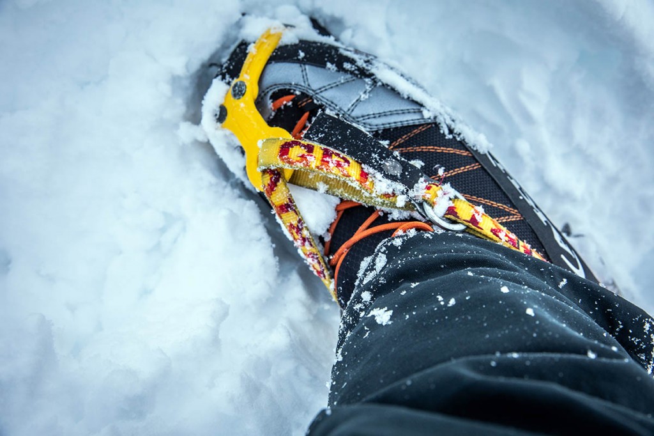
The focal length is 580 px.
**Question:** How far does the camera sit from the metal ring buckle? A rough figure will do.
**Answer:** Estimated at 288 mm.

